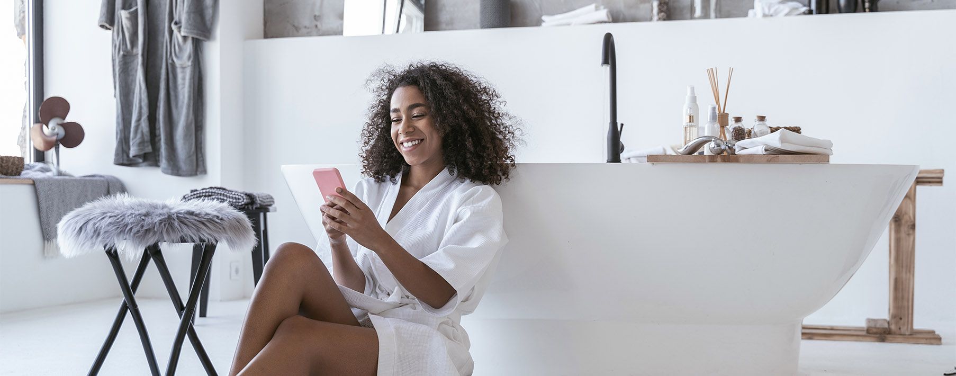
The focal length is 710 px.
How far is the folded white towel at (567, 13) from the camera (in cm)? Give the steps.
Edge pixels: (542, 20), (597, 7)
Real span: about 25.7 cm
Span in pixels = sqrt((597 - 542)^2 + (20 - 7)^2) = 57 px
Distance = focal length * real span / span in pixels = 710 * 25.7 / 57 = 320.1 cm
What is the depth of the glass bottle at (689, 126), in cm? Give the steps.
Edge pixels: (688, 107), (688, 142)
Real span: about 9.8 cm
Span in pixels = 142 - 107 = 35 px
Distance = focal length * real span / span in pixels = 710 * 9.8 / 35 = 198.8 cm
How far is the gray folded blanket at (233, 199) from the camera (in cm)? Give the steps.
Edge pixels: (188, 192), (273, 205)
Real span: about 32.8 cm
Span in pixels = sqrt((273 - 188)^2 + (205 - 192)^2) = 86 px
Distance = focal length * real span / span in pixels = 710 * 32.8 / 86 = 270.8 cm
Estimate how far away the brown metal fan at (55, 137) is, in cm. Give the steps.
Edge pixels: (52, 96), (58, 175)
Real span: about 35.4 cm
Span in pixels = sqrt((58 - 52)^2 + (175 - 96)^2) = 79 px
Distance = focal length * real span / span in pixels = 710 * 35.4 / 79 = 318.2 cm
